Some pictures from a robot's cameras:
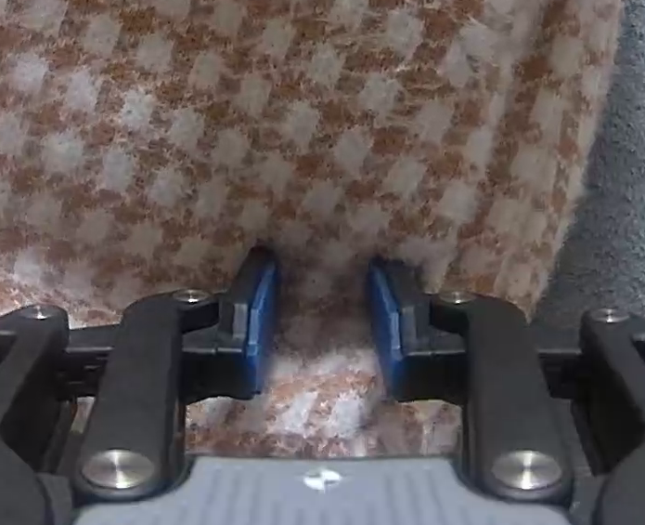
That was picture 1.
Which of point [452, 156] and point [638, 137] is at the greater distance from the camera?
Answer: point [638, 137]
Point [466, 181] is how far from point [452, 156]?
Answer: 7 millimetres
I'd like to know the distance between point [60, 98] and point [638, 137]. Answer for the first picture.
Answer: 188 millimetres
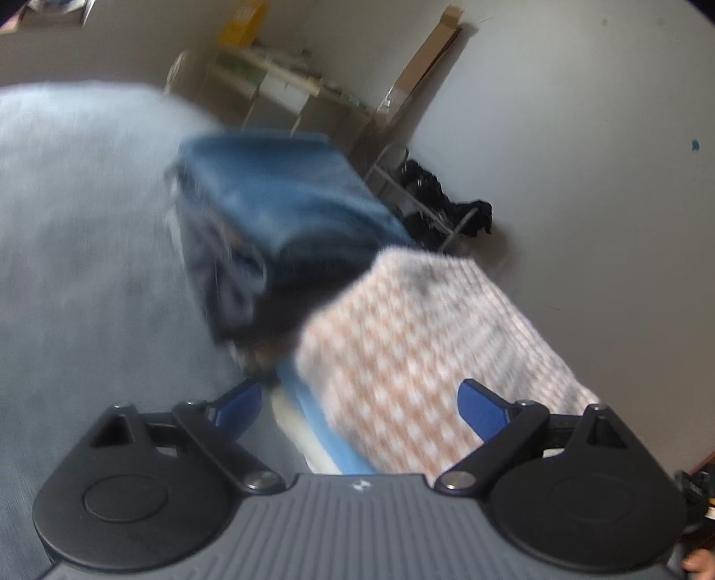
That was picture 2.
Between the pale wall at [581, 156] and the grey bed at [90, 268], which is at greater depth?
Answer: the pale wall
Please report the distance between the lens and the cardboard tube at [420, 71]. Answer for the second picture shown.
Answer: 1373 millimetres
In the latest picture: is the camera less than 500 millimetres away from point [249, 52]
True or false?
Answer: false
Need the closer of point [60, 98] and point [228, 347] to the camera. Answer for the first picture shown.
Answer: point [228, 347]
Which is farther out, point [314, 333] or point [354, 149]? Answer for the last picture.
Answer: point [354, 149]
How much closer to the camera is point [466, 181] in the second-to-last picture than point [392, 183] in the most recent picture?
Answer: 1424 millimetres
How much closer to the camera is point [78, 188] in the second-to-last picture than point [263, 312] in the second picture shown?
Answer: 135 millimetres
